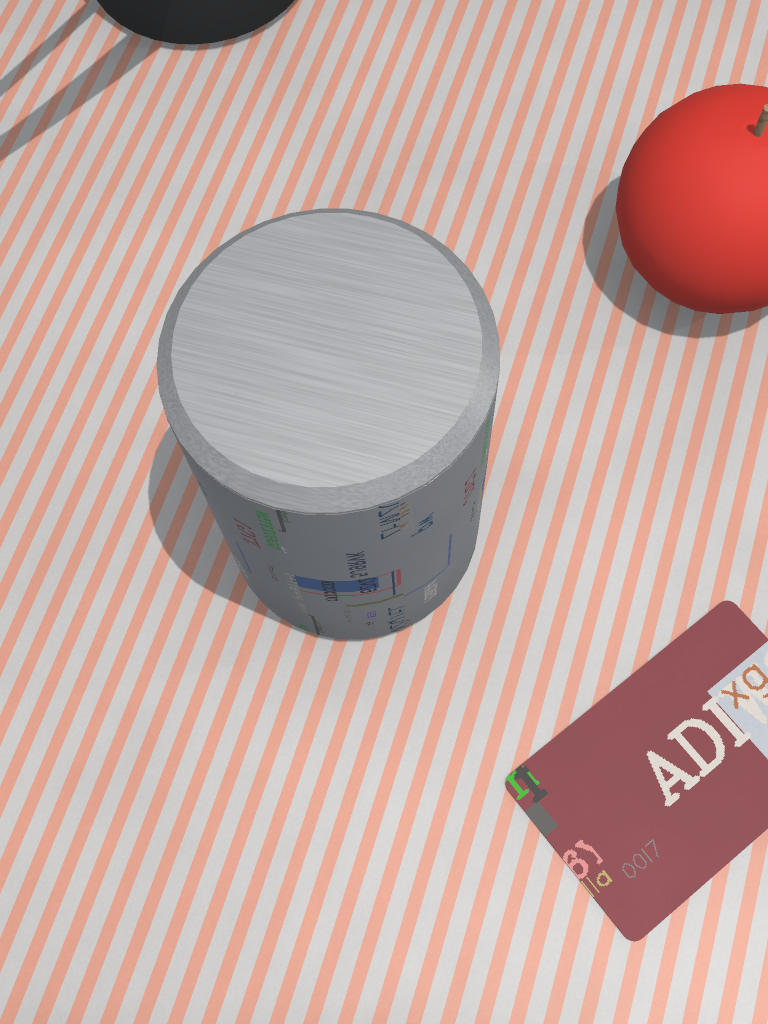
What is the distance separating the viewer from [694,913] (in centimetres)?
30.1

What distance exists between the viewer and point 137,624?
0.33 m

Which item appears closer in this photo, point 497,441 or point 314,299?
point 314,299

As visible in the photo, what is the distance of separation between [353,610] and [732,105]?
0.18 m

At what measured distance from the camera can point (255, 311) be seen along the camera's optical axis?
9.61 inches

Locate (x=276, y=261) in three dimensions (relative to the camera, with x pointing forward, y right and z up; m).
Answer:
(0.248, -0.023, 0.055)

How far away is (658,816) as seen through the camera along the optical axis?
0.31m

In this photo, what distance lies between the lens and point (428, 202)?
384 millimetres

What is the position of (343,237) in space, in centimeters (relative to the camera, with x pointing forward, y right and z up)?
(25.0, -0.9, 6.0)

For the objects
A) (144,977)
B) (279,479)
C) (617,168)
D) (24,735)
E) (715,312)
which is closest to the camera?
(279,479)

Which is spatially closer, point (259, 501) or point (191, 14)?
point (259, 501)

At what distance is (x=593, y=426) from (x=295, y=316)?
0.455 feet

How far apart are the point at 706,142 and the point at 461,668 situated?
0.534ft

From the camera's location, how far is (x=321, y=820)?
313 millimetres

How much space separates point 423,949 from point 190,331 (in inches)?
6.78

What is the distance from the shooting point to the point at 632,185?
33.3cm

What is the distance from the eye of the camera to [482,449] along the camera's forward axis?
0.25 meters
